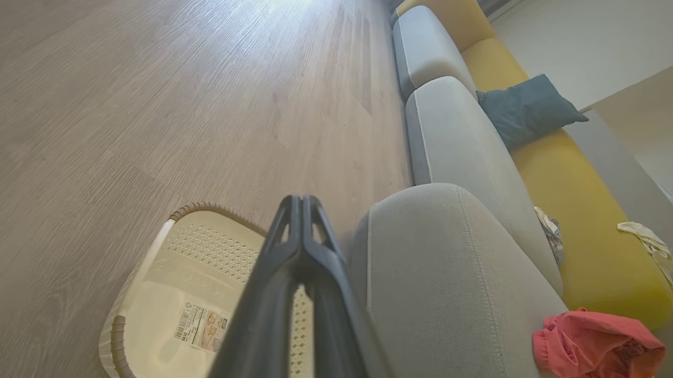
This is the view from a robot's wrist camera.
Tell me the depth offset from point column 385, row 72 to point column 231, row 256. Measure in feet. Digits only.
-4.7
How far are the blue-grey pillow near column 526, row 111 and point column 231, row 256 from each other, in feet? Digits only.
6.1
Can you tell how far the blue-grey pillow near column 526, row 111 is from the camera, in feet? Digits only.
5.8
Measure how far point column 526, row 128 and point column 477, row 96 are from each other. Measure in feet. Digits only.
1.2
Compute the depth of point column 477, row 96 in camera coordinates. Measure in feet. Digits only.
6.5
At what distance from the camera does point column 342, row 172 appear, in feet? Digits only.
3.4
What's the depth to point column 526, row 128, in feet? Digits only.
5.8
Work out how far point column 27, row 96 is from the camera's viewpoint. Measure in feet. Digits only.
1.3
